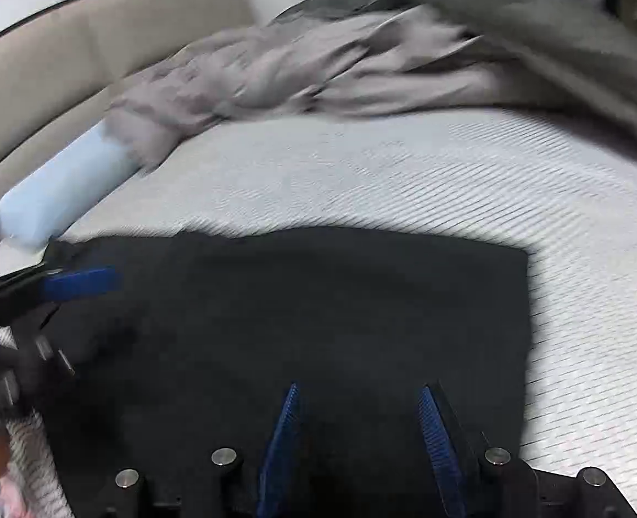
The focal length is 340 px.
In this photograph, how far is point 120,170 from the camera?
0.589 m

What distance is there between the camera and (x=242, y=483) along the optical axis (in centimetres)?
5.9

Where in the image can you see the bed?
(453, 169)

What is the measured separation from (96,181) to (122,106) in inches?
7.58

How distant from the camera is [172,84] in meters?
0.618

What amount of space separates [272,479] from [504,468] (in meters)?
0.052

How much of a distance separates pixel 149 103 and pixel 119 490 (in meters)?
0.744

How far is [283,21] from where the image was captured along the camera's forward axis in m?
0.739

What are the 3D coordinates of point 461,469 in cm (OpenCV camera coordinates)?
(3.1, 4.5, 5.8)

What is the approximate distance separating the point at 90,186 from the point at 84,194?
0.023 meters

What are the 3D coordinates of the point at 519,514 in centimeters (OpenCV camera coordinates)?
(3.6, 4.6, 4.0)

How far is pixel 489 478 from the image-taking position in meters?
0.053

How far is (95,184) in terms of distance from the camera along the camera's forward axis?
0.540 m

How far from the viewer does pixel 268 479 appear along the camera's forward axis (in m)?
0.061

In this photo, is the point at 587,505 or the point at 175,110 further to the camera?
the point at 175,110

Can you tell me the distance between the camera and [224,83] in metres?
0.622

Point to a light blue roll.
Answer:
(64, 189)

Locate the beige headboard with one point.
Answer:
(42, 73)
